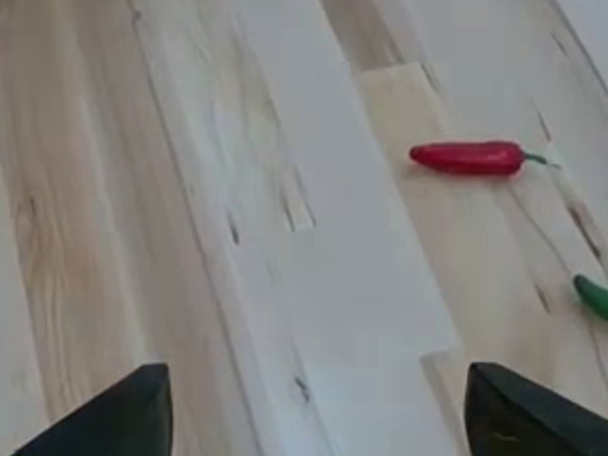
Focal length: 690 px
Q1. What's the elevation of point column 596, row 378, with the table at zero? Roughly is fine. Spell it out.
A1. Zero centimetres

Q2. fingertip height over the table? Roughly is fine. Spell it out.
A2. Seventeen centimetres

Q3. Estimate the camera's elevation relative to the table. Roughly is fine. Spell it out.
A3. Twenty-eight centimetres

